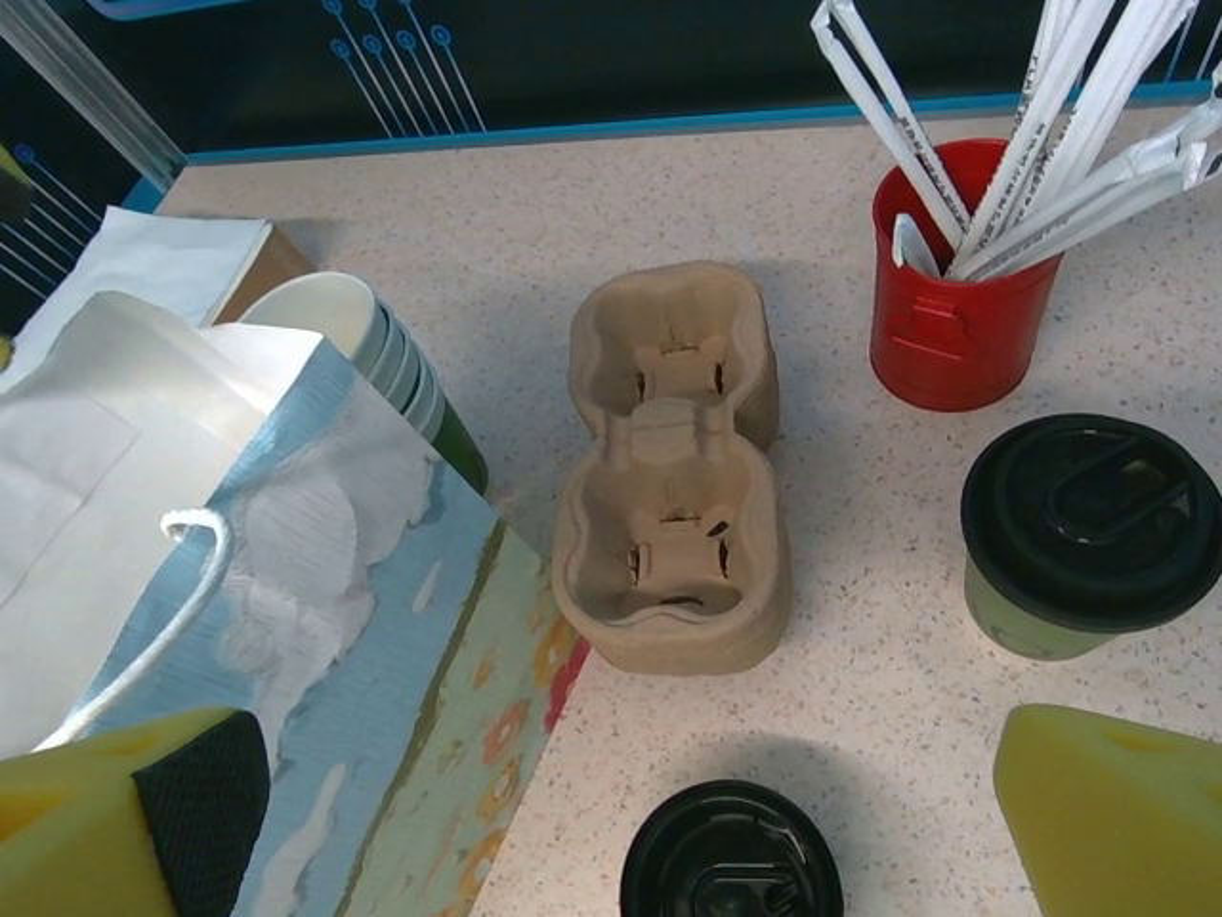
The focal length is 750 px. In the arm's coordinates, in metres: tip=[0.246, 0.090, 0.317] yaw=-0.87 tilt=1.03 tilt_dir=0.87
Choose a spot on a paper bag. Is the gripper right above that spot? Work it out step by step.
Paper bag: pixel (285, 574)
Where the gripper would land: (787, 864)
Error right in the image: about -0.120 m
Error up in the image: about 0.066 m
Image right, in the arm's axes = (cos(yaw), sin(yaw)) = (cos(-0.87), sin(-0.87)) = (0.645, -0.764)
Image up, in the arm's axes = (-sin(yaw), cos(yaw)) = (0.764, 0.645)
Move = error right * image right + error up * image up = -0.120 * (0.645, -0.764) + 0.066 * (0.764, 0.645) = (-0.027, 0.134) m
New position = tip + move = (0.246, 0.090) + (-0.027, 0.134) = (0.219, 0.224) m
Distance to move = sqrt((-0.027)^2 + 0.134^2) = 0.137 m
Lined up (within 0.02 m)? 0.137 >= 0.02, so no
